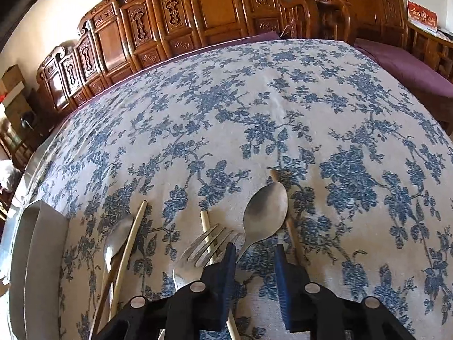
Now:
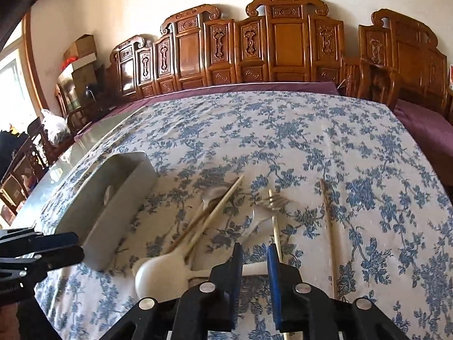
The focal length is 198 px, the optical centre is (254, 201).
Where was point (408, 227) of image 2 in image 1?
[431, 224]
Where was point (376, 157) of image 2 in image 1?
[356, 109]
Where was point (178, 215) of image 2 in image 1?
[91, 281]
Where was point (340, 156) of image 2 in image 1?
[301, 117]
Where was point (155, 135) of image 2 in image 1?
[70, 156]
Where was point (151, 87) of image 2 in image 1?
[82, 93]
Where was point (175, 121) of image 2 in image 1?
[88, 129]
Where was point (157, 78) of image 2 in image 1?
[86, 82]
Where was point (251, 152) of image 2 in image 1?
[163, 148]
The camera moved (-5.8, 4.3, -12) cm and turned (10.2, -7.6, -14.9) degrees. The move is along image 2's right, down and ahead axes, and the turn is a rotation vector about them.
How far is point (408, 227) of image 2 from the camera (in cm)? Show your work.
In image 1: (431, 224)
Lens distortion: too large to triangulate
Estimated depth ≈ 20.9 cm
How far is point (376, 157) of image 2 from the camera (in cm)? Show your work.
In image 1: (356, 109)
Lens distortion: too large to triangulate
Estimated depth ≈ 31.3 cm
